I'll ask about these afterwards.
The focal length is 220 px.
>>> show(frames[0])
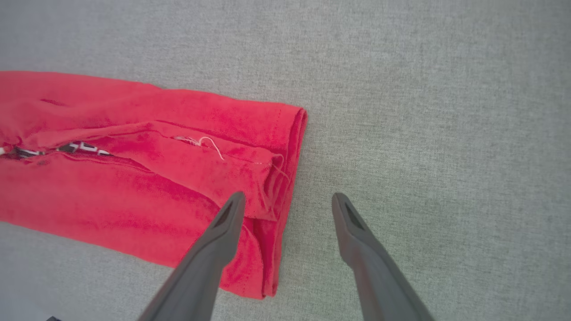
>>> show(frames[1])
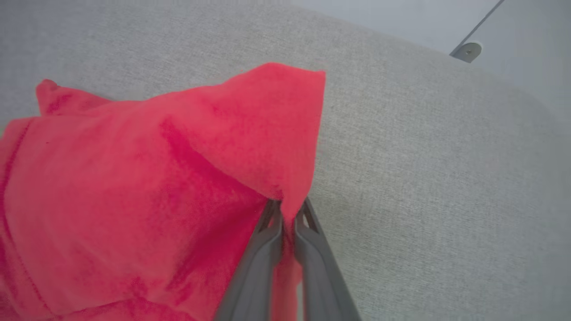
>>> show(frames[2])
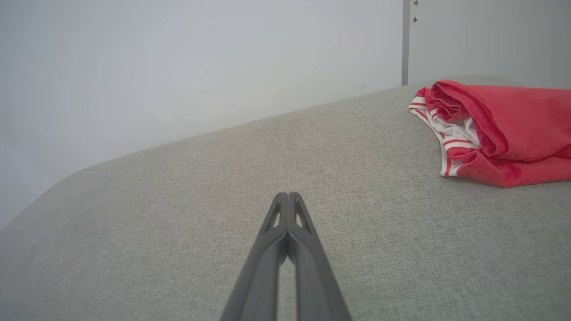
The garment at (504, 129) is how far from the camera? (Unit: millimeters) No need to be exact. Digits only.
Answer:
187
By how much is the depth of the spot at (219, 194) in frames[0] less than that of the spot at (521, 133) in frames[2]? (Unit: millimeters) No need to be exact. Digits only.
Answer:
45
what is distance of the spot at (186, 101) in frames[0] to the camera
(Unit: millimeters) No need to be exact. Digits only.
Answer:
160
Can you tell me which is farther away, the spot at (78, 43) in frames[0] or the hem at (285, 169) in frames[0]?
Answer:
spot at (78, 43) in frames[0]
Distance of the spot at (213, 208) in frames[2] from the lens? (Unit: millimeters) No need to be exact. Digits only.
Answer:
258
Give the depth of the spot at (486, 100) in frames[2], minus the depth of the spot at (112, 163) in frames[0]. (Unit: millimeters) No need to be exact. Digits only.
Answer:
36
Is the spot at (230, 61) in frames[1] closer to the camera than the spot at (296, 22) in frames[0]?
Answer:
nope
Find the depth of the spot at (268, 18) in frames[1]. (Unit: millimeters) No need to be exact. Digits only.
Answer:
249
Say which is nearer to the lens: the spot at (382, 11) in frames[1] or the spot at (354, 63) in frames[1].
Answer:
spot at (354, 63) in frames[1]
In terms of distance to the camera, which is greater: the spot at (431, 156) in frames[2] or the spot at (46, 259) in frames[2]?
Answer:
spot at (46, 259) in frames[2]
